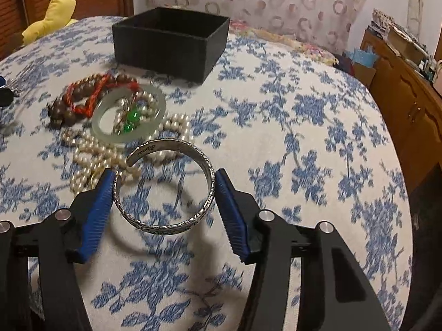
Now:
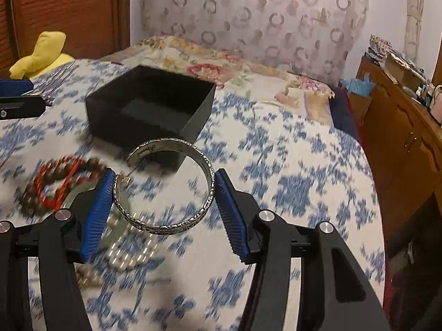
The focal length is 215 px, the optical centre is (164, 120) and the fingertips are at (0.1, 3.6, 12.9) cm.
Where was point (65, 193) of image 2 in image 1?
[96, 100]
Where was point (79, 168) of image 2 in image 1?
[108, 82]
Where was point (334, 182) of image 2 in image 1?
[345, 106]
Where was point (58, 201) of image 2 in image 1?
[90, 107]
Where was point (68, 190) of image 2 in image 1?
[99, 98]
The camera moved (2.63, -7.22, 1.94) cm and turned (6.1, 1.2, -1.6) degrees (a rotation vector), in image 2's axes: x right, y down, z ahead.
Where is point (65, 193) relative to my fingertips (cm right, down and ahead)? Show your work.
Same point in image 1: (96, 100)
Lens distortion: too large to triangulate
Depth by eye: about 18.8 cm
Right of the camera: about -9.9 cm
Down from the camera: about 7.2 cm
Offset = (right, down, depth) - fingertips = (-9.9, 7.2, 18.8) - (0.1, 3.6, 12.9) = (-10.0, 3.6, 5.9) cm
Between the fingers? no
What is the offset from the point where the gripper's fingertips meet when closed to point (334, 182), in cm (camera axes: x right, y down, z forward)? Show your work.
Same point in image 1: (345, 106)
Lens distortion: too large to triangulate
Depth by eye: about 21.4 cm
Right of the camera: about 23.0 cm
Down from the camera: about 8.4 cm
Offset = (right, down, depth) - fingertips = (23.0, 8.4, 21.4) - (0.1, 3.6, 12.9) = (22.9, 4.8, 8.5) cm
Between the fingers? no
